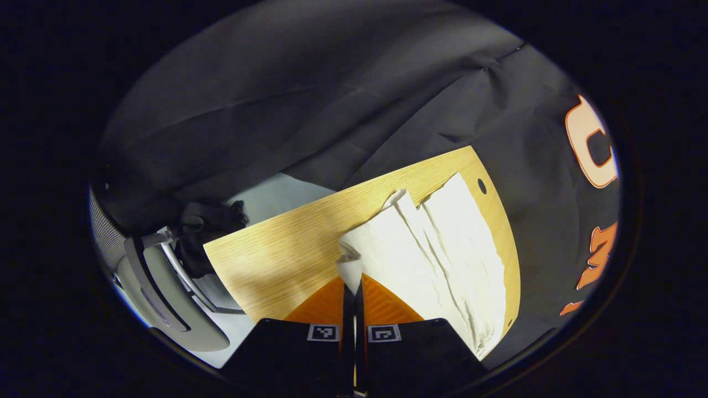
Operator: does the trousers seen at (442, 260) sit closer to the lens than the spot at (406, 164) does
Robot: Yes.
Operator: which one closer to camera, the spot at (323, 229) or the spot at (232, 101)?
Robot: The spot at (323, 229).
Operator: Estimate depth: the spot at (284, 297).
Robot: 14.7 cm.
